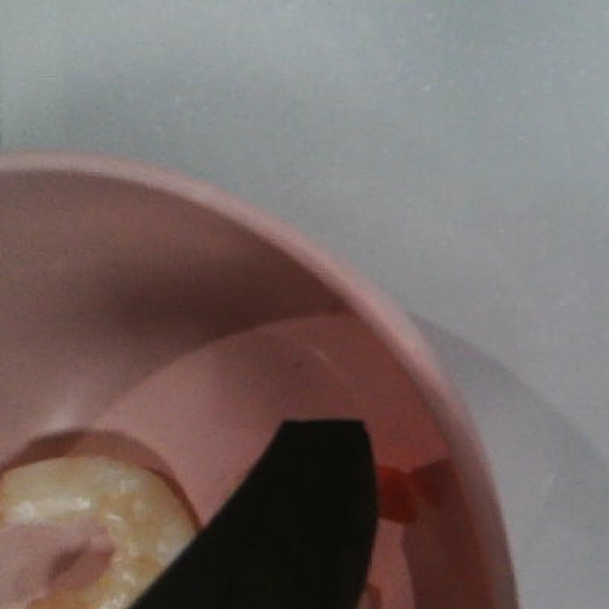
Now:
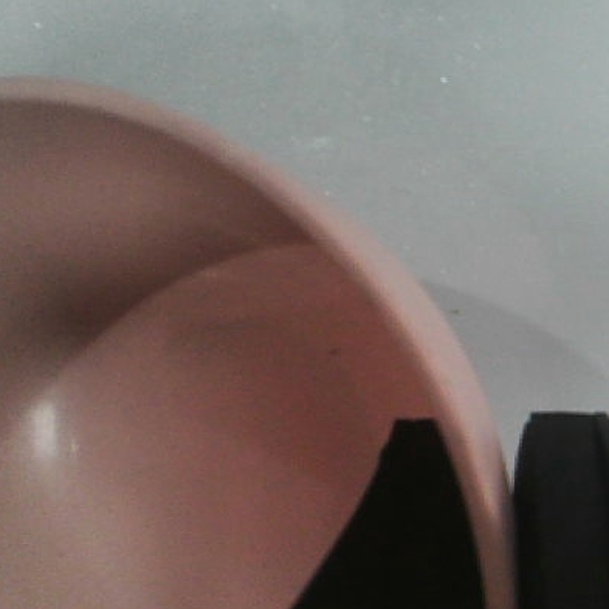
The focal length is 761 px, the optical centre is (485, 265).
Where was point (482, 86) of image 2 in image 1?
[494, 194]
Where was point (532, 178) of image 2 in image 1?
[533, 297]
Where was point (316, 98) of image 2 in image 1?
[322, 182]
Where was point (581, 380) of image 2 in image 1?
[559, 513]
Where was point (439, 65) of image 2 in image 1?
[452, 167]
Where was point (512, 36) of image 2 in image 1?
[530, 148]
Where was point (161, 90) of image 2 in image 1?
[165, 152]
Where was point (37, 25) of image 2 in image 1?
[47, 69]
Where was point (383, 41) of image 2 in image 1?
[398, 134]
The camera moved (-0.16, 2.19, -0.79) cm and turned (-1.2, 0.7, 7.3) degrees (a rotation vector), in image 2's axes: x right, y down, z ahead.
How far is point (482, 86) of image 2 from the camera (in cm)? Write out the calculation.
Same point in image 1: (494, 194)
Lens distortion: small
With the camera's turn undone = (494, 194) rotated by (1.2, -0.7, -7.3) degrees = (475, 178)
Shift in y = 178 - 86 = 92 px
Pixels from centre = 178 - 265 = -87 px
Depth = (focal length * move down - pixels from centre * move ahead) / shift = (761 * 2.19 - (-87) * (-0.79)) / 92 = (1666.59 - 68.73) / 92 = 1597.86 / 92 = 17.4 cm
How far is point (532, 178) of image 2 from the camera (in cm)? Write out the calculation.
Same point in image 1: (533, 297)
Lens distortion: small
With the camera's turn undone = (533, 297) rotated by (1.2, -0.7, -7.3) degrees = (526, 275)
Shift in y = 275 - 178 = 97 px
Pixels from centre = 275 - 265 = 10 px
Depth = (focal length * move down - pixels from centre * move ahead) / shift = (761 * 2.19 - 10 * (-0.79)) / 97 = (1666.59 - (-7.9)) / 97 = 1674.49 / 97 = 17.3 cm
